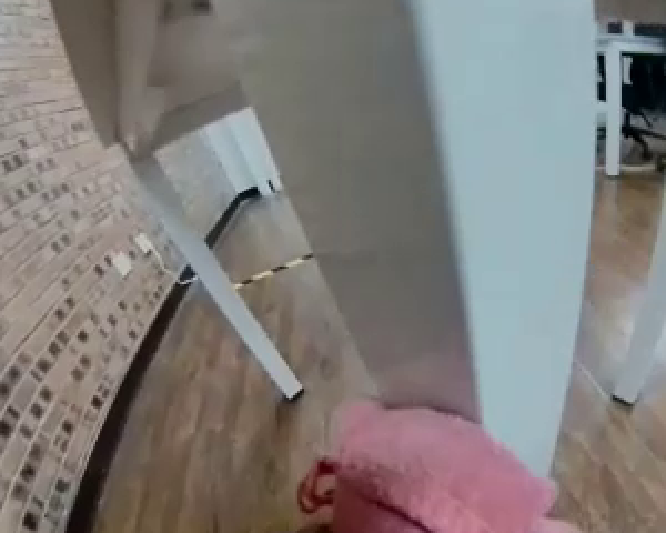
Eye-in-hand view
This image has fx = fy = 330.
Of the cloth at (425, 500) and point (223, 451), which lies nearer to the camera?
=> The cloth at (425, 500)
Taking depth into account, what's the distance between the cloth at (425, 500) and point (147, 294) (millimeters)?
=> About 1884 millimeters
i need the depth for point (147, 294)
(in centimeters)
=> About 168.3 centimeters
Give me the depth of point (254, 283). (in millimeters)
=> About 1755 millimeters
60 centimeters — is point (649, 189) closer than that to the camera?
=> No
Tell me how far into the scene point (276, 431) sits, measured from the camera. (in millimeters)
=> About 836 millimeters
